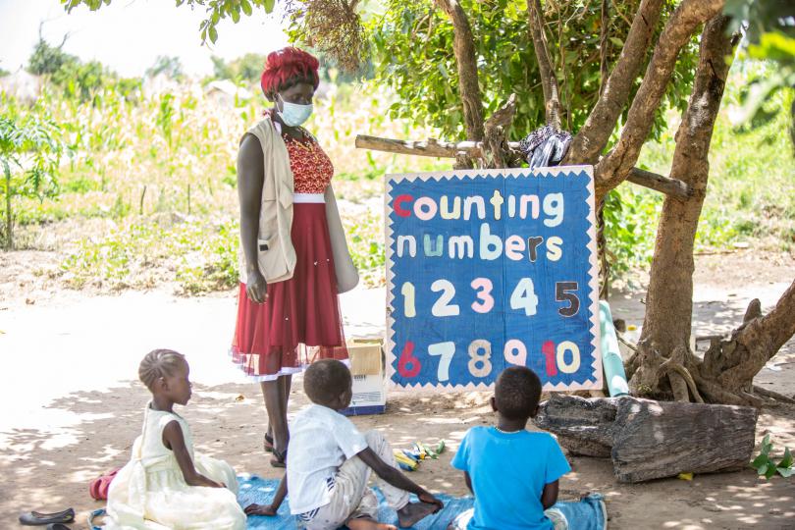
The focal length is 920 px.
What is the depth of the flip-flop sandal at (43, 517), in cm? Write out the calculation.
Endpoints: (18, 520), (75, 515)
Physical span: about 22.4 cm
Span in the image = sqrt((75 - 18)^2 + (520 - 515)^2) = 57 px
Distance = focal length * physical span / span in the image = 920 * 22.4 / 57 = 361.5 cm
